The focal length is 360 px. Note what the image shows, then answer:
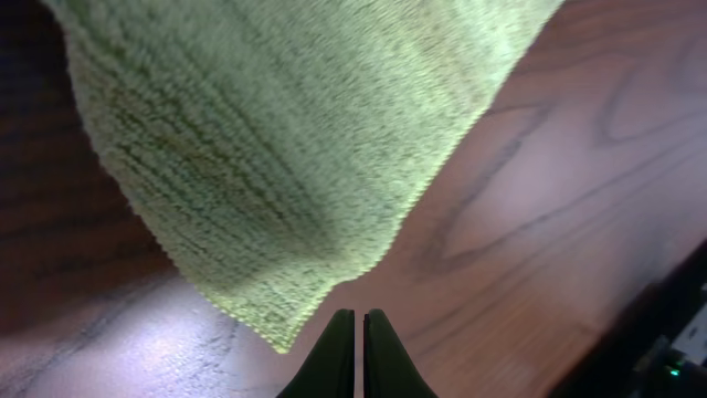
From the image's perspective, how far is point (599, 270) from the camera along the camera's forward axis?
0.791ft

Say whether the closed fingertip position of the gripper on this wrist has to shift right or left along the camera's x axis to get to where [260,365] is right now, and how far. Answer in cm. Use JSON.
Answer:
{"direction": "left", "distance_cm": 3.2}

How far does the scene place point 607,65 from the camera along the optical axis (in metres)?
0.196

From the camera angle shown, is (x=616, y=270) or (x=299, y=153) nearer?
(x=299, y=153)

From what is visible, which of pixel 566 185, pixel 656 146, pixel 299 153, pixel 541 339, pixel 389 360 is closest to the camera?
pixel 389 360

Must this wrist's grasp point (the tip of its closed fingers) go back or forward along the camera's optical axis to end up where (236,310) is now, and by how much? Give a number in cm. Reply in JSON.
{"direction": "forward", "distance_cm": 1.8}

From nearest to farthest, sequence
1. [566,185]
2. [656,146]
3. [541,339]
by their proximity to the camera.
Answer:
1. [566,185]
2. [541,339]
3. [656,146]

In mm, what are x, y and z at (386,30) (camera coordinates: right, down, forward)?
(10, -55, 116)

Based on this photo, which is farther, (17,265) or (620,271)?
(620,271)

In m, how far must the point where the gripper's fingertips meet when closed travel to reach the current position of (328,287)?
0.034

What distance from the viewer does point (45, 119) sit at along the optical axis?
8.2 cm

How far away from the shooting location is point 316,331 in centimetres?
13.3

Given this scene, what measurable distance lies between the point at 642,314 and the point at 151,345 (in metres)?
0.358

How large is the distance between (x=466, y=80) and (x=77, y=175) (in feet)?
0.417

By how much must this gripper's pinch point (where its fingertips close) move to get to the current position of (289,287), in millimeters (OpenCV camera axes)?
(-21, -4, 24)

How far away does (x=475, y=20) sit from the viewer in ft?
0.422

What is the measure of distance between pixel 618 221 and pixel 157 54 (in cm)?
28.0

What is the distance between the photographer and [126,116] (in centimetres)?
6.7

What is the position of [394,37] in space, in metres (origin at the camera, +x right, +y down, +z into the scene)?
(0.013, -0.054, 0.118)

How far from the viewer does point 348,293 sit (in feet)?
0.451

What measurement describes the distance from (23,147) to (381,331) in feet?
0.300

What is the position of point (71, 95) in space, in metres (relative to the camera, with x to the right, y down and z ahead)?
(-0.067, -0.024, 0.084)

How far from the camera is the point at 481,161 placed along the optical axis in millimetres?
160

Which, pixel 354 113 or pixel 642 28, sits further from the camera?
pixel 642 28

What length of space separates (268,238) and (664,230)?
32.8 cm

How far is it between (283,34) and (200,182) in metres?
0.048

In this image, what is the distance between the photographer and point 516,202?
0.588ft
